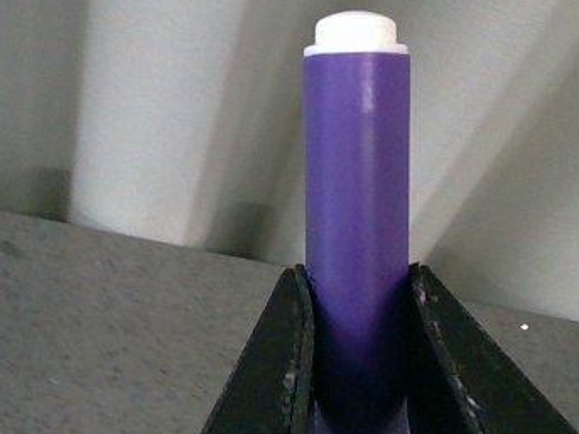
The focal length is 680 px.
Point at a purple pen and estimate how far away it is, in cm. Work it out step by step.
Position in the image: (357, 70)
Opposite edges: (311, 279), (404, 280)
Size in the image = √((404 − 311)² + (280 − 279)²) = 93 px
Physical size ≈ 1.2 cm
Depth = focal length × physical size ÷ size in the image = 680 × 1.2 ÷ 93 = 8.8 cm
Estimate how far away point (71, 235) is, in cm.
40.0
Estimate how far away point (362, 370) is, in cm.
9.0
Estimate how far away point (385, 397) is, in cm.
9.0
